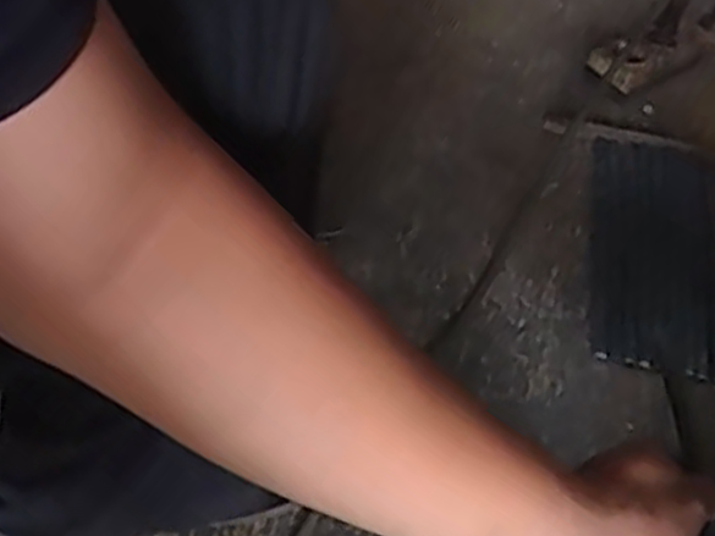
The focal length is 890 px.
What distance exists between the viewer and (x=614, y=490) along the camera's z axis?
1.350ft

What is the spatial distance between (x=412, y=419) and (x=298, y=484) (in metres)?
0.053

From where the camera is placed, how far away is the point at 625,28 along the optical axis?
1.021 m

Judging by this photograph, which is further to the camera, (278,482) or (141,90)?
(278,482)

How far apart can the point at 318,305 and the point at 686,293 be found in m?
0.549

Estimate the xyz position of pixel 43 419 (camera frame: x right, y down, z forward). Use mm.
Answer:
(-183, 89, 526)

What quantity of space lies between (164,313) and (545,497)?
18.5cm

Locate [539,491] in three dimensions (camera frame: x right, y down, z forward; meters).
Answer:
(0.079, 0.097, 0.384)

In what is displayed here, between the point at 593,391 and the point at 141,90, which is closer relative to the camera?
the point at 141,90

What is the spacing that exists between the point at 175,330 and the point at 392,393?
0.302 ft

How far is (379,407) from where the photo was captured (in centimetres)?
35.4

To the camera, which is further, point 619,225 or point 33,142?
point 619,225

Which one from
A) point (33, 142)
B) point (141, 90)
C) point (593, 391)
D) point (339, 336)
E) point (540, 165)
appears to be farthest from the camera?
point (540, 165)

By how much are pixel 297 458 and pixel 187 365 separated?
0.204 feet

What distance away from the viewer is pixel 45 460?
0.536 meters

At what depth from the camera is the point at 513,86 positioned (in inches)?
38.69

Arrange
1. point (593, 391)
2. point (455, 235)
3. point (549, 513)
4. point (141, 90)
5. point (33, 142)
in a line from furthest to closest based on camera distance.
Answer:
point (455, 235) > point (593, 391) > point (549, 513) > point (141, 90) > point (33, 142)

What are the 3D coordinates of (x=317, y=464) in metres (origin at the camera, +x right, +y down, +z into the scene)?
(-0.016, 0.078, 0.355)

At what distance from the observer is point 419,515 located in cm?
37.0

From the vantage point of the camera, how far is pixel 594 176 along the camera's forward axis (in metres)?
0.889

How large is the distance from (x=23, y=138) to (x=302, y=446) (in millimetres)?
156

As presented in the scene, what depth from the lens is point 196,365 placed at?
0.324m

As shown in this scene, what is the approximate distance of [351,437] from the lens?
1.153 feet
